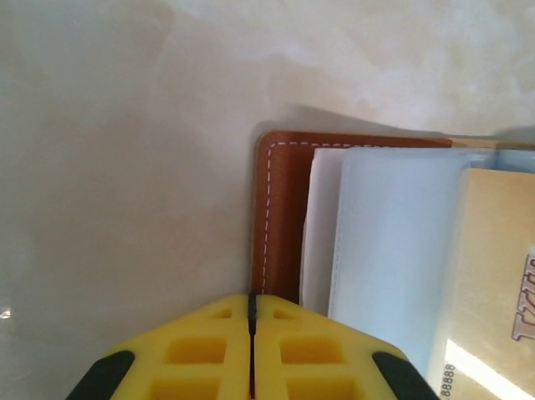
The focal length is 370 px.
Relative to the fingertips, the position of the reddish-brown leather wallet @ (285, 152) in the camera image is higher.
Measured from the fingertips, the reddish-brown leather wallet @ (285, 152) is 0.042 metres away.
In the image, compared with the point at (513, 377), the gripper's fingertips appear higher.
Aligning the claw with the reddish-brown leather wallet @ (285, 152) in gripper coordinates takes 0.008 metres right and 0.038 metres up.
